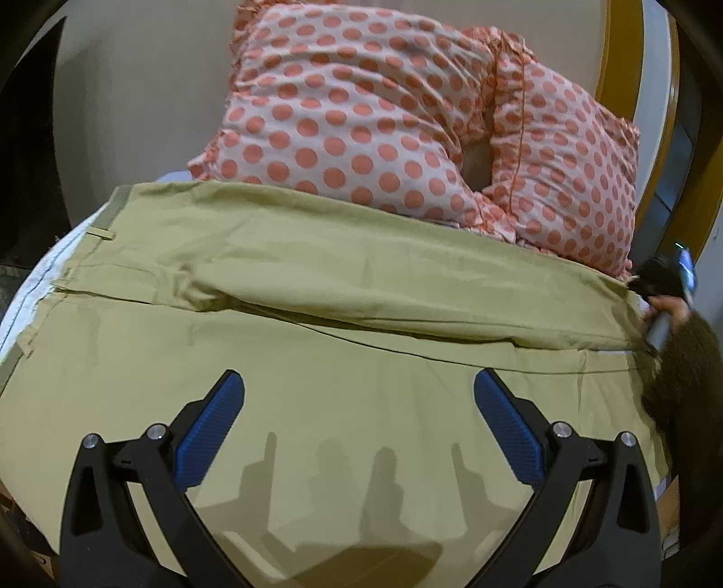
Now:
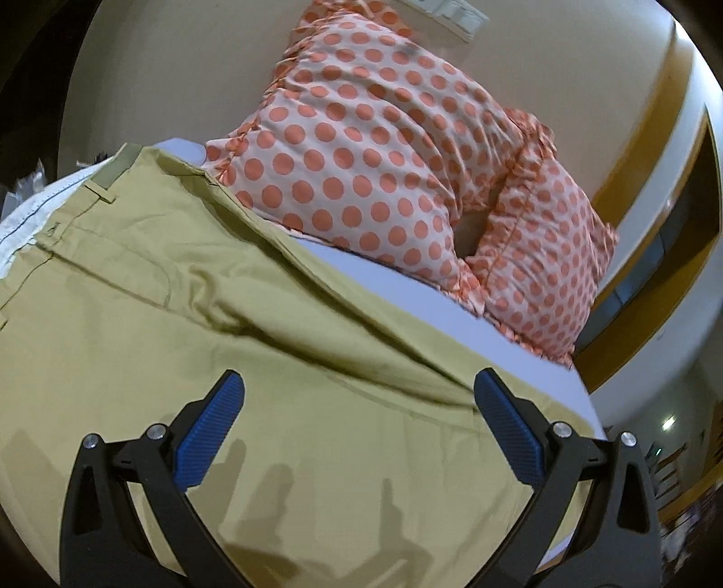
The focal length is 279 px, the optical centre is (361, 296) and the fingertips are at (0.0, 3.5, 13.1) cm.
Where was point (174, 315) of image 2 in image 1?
[161, 307]
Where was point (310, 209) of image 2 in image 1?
[290, 183]
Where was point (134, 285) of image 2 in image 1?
[128, 292]
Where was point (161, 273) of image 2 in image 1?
[151, 277]
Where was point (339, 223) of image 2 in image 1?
[323, 188]
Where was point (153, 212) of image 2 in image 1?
[145, 234]
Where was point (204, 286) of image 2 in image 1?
[188, 277]
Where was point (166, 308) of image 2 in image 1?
[155, 303]
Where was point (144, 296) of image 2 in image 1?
[136, 299]
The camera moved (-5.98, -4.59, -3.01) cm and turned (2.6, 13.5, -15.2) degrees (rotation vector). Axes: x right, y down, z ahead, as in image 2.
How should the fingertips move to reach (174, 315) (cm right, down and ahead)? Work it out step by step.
Match in image 1: (161, 307)
Lens distortion: too large to triangulate
Depth ≈ 16.8 cm
Right of the camera ≈ -13.5 cm
Down from the camera ≈ 1.4 cm
From the fingertips = (right, down, depth) - fingertips = (-13.5, 1.4, 16.8) - (0.0, 3.5, 13.1) = (-13.5, -2.1, 3.7) cm
Between the fingers? no
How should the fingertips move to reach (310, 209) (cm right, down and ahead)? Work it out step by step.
Match in image 1: (290, 183)
Lens distortion: small
With the camera's turn undone = (290, 183) rotated by (-2.6, -13.5, 15.2) degrees = (251, 165)
Parallax in x = 251 - 310 = -59 px
Pixels from centre = 251 - 361 = -110 px
Depth = (focal length × move right - pixels from centre × move ahead) / parallax = (279 × (-5.98) - (-110) × (-3.01)) / (-59) = (-1668.42 - 331.1) / (-59) = -1999.52 / (-59) = 33.9 cm
Right of the camera ≈ -6.5 cm
Down from the camera ≈ -11.2 cm
From the fingertips = (right, down, depth) - fingertips = (-6.5, -11.2, 33.9) - (0.0, 3.5, 13.1) = (-6.5, -14.7, 20.8) cm
Between the fingers? no
